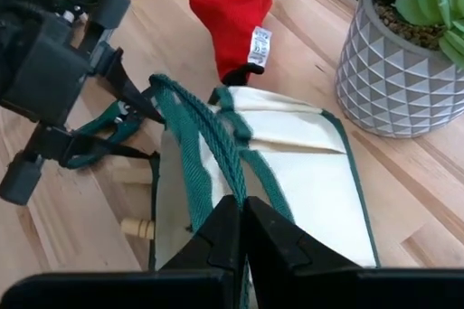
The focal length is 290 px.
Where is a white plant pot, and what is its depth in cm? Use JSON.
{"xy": [405, 91], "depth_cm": 24.0}
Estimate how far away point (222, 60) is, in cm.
34.1
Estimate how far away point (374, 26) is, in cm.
22.4
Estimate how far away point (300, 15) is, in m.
0.396
